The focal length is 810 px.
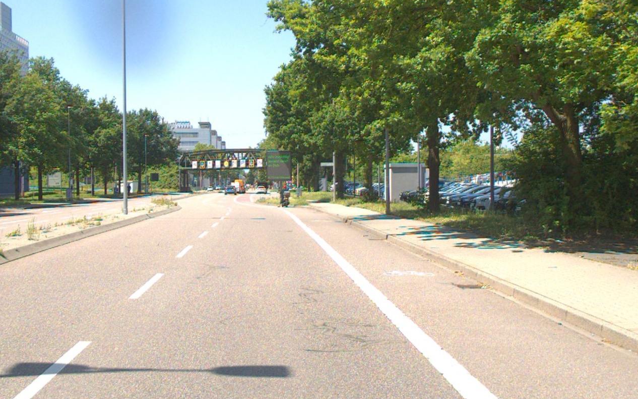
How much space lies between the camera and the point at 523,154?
22149 mm

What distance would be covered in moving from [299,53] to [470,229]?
1191 cm

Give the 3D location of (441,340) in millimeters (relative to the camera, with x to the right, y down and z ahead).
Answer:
(1232, 1356, 8342)

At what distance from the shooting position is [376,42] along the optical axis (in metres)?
26.2

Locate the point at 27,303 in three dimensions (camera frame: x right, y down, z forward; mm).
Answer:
(-3723, 1263, 10236)

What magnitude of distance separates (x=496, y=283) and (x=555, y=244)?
21.8 feet

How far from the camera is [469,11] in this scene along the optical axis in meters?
18.3

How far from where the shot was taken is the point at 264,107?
2919 inches

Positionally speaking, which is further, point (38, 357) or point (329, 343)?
point (329, 343)

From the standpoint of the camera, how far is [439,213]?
33.4m

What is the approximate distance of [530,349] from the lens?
26.4 feet

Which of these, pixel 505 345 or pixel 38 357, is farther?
pixel 505 345

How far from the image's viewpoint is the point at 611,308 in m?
9.79

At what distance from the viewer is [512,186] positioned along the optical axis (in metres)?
22.4

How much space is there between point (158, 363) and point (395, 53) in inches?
622

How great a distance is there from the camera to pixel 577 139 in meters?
21.9

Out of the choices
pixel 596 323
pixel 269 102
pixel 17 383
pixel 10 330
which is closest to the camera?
pixel 17 383

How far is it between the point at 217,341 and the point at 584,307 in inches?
182

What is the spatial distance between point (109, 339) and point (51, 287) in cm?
420

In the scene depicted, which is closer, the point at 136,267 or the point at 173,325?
the point at 173,325

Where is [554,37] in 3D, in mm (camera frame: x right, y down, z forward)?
(4125, -2719, 14495)

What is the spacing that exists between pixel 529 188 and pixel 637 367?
14.9 meters

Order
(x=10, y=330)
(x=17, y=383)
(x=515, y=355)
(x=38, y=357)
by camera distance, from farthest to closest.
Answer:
(x=10, y=330), (x=515, y=355), (x=38, y=357), (x=17, y=383)
